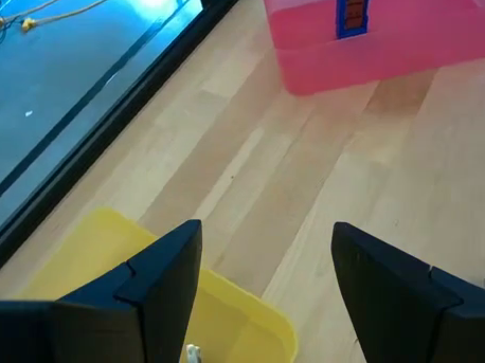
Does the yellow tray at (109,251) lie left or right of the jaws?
Left.
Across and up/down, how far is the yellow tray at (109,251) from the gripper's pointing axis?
Left by 11.9 cm and down by 10.8 cm.
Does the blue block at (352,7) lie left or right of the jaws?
Right.
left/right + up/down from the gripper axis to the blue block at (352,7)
Right by 11.9 cm and up by 10.2 cm.
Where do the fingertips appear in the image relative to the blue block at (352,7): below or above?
Below.
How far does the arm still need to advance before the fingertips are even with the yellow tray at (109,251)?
16.1 cm.
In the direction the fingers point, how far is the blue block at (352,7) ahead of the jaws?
32.0 cm.
